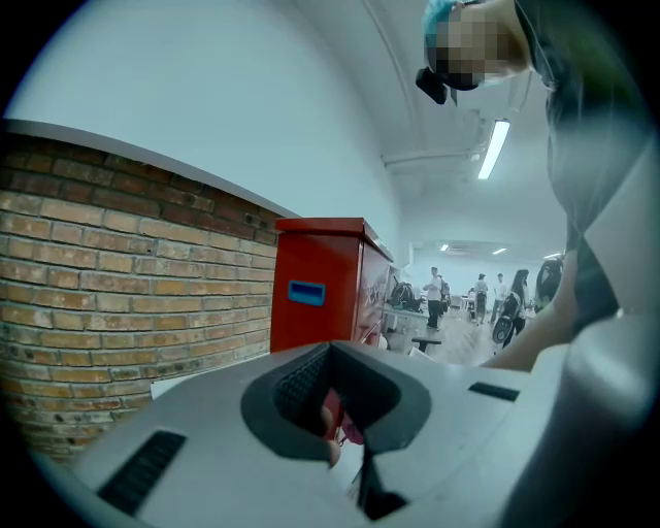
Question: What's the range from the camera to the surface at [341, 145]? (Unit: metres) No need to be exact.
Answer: 0.95 meters

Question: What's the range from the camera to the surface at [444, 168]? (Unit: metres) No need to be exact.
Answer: 2.04 meters

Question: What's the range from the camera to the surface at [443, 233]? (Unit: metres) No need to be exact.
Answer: 2.90 meters

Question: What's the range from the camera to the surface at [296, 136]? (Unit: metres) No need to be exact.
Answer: 0.59 meters

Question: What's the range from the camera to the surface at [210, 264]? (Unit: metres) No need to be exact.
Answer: 0.48 meters

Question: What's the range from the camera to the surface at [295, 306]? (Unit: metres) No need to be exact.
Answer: 0.28 meters

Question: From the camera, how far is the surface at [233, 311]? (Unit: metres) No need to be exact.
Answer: 0.56 meters

